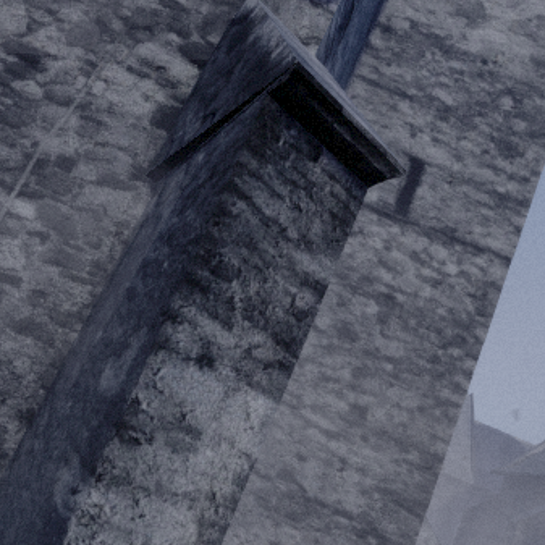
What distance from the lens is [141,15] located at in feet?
13.1

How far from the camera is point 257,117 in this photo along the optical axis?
2.14 meters

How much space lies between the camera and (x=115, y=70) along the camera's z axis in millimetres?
3812

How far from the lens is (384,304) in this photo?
579 cm

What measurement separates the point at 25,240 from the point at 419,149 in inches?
186

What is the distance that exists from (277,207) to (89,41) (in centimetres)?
257

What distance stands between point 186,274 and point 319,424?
12.6ft

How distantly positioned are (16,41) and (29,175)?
107 cm

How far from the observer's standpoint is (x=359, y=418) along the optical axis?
17.5 feet

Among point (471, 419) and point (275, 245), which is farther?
point (471, 419)

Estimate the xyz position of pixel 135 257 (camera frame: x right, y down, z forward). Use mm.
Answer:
(-742, -62, 2798)

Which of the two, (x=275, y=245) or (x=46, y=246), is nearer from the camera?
(x=275, y=245)

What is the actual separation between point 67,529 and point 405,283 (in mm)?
4821

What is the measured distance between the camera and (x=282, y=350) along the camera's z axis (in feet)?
6.99

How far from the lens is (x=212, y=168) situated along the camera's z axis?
7.52ft

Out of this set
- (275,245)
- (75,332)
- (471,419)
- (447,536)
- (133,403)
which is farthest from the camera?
(471,419)

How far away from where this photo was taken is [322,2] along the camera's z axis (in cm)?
407

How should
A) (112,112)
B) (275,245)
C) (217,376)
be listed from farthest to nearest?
(112,112), (275,245), (217,376)

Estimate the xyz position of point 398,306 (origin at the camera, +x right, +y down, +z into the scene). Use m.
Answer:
(1.39, 0.41, 5.78)

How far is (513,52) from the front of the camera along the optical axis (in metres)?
6.97

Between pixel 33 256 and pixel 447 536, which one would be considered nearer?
pixel 33 256

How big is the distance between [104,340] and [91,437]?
0.60m

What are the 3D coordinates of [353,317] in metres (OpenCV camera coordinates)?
(0.89, 0.53, 5.72)
